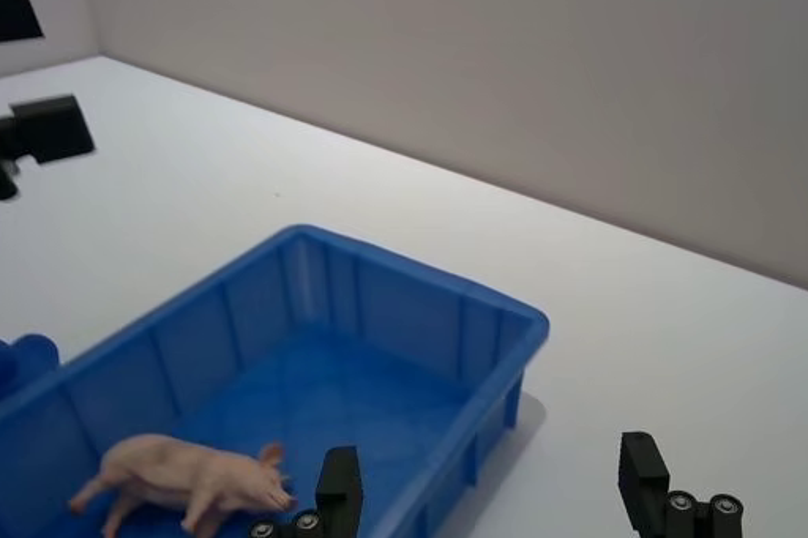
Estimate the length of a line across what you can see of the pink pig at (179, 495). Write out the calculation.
Actual span ≈ 9.3 cm
Endpoints: (82, 488), (293, 505)
Span in the image = √((293 - 82)² + (505 - 488)²) = 212 px
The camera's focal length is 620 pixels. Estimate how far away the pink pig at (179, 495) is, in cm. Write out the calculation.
Depth = focal length · actual span / span in the image = 620 · 9.3 / 212 = 27.2 cm
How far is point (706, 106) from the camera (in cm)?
47.6
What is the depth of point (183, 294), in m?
0.324
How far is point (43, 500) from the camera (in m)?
0.278
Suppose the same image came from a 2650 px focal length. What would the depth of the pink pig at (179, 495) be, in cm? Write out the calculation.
Depth = focal length · actual span / span in the image = 2650 · 9.3 / 212 = 116.3 cm
